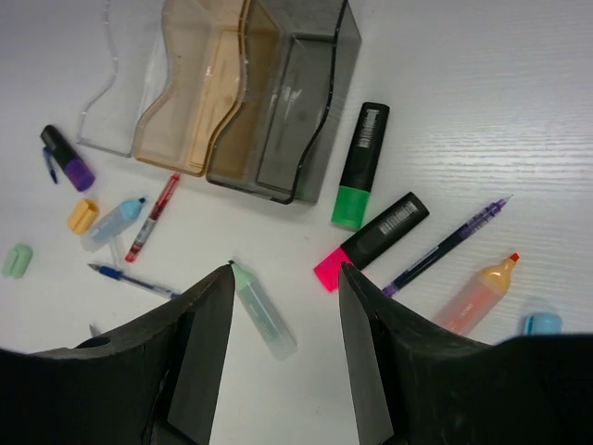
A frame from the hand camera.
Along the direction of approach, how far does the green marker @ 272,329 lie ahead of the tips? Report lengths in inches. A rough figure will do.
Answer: About 2 inches
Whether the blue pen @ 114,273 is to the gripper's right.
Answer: No
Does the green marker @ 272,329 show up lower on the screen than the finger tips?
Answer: Yes
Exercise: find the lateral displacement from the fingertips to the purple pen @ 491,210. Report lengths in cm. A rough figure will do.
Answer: Right: 15 centimetres
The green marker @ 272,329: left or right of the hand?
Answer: Left
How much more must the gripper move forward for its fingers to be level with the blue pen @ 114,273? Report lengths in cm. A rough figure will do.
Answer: About 14 centimetres
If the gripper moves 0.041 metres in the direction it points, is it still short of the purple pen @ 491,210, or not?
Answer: Yes
